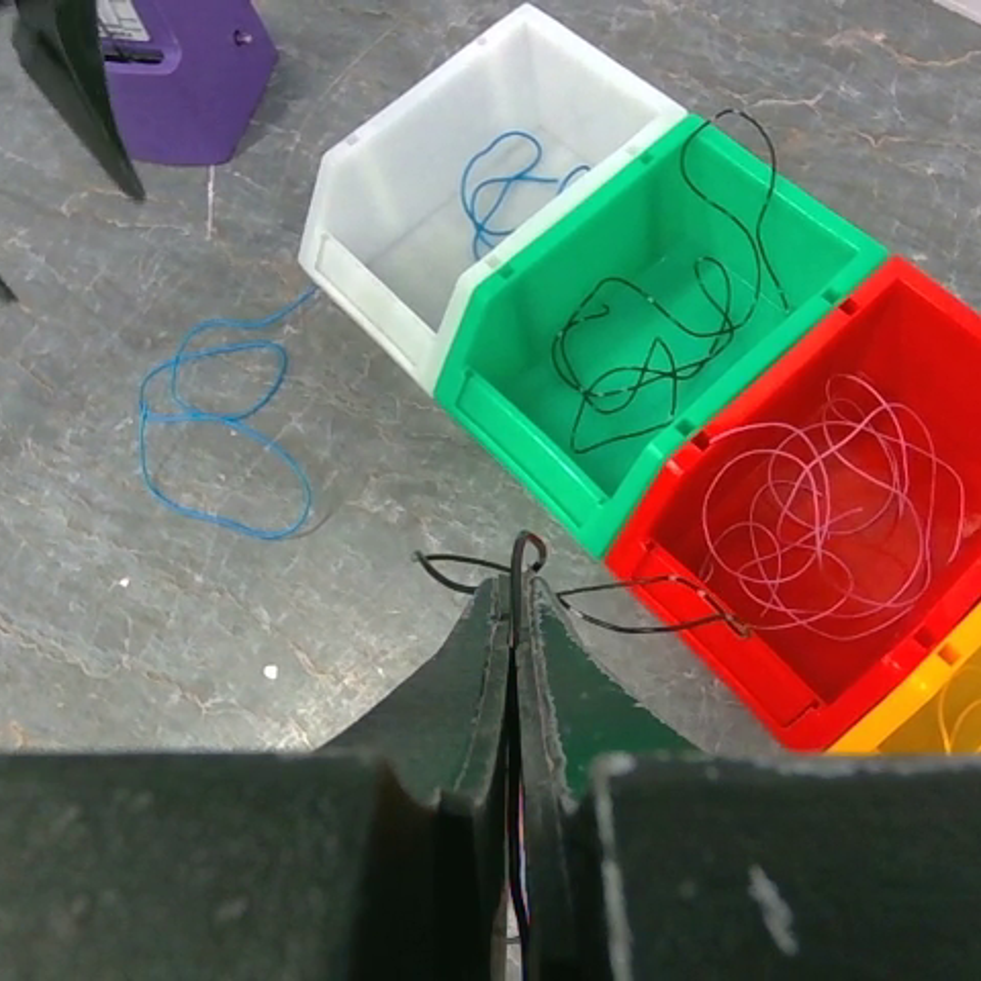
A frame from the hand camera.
The green plastic bin at pixel [638, 234] from the white plastic bin at pixel [530, 80], distance?
A) 8.2 cm B) 18.5 cm C) 5.5 cm D) 12.3 cm

D

The green plastic bin at pixel [638, 234]: how long?
A) 37.7 cm B) 17.8 cm C) 79.9 cm

B

How far does the green plastic bin at pixel [638, 234] lie from the point of view of this shot?
A) 30.0 cm B) 44.5 cm

B

